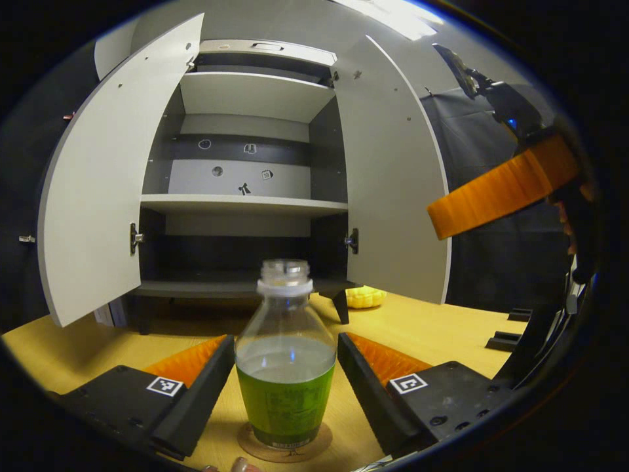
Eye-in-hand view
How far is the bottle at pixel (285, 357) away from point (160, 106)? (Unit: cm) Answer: 56.8 cm.
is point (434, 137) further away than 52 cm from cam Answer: Nope.
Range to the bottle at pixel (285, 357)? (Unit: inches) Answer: 3.9 in.
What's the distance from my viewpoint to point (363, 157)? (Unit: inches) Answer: 17.1 in.
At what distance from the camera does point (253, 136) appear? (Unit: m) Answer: 0.667 m.
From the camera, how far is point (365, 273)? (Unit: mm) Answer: 430 mm.
